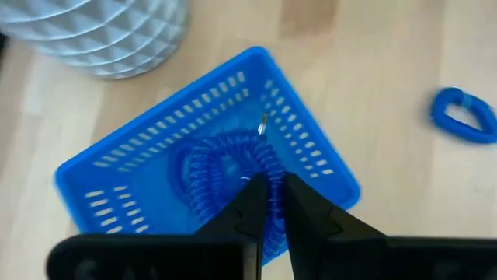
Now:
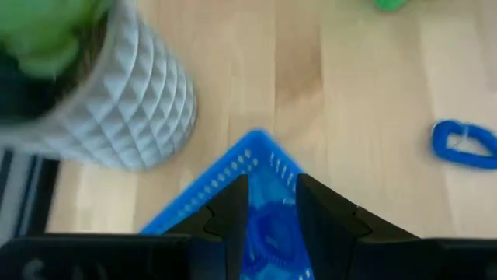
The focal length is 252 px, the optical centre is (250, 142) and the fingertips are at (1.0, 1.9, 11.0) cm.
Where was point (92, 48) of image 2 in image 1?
out of view
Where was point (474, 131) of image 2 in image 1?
[474, 101]
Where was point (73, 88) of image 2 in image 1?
out of view
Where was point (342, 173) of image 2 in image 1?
[335, 121]
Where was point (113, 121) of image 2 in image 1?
out of view
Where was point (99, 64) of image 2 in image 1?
out of view
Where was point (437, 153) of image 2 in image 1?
[433, 119]
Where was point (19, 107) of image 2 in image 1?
out of view
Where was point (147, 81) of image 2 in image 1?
out of view
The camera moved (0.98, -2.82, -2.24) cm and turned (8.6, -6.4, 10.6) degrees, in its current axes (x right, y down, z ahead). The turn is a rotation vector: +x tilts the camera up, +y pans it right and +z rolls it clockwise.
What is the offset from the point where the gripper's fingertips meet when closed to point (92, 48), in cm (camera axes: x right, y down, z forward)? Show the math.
Match in image 1: out of view, so can't triangulate
Estimated depth ~ 14.0 cm
Right of the camera = (x - centre x) * depth / focal length = (92 - 250) * 14.0 / 252 = -8.8 cm
Down from the camera = (y - centre y) * depth / focal length = (48 - 142) * 14.0 / 252 = -5.2 cm
Offset = (right, down, depth) - fingertips = (-8.8, -5.2, 14.0) - (1.0, 1.9, 11.0) = (-9.8, -7.1, 3.0) cm
Between the fingers? no
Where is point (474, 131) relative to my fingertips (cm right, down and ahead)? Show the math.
Match in image 1: (474, 101)
Lens distortion: small
Corrected for the turn = (474, 101) rotated by (-8.6, 6.4, -10.6) degrees = (513, 90)
Disparity in y = 90 - 131 = -41 px
Pixels from centre = 90 - 142 = -52 px
Depth = (focal length * move down - pixels from centre * move ahead) / disparity = (252 * (-2.82) - (-52) * (-2.24)) / (-41) = (-710.64 - 116.48) / (-41) = -827.12 / (-41) = 20.2 cm
Right of the camera ~ 18.2 cm
Down from the camera ~ -0.9 cm
Offset = (right, down, depth) - fingertips = (18.2, -0.9, 20.2) - (1.0, 1.9, 11.0) = (17.2, -2.8, 9.2) cm
Between the fingers? no
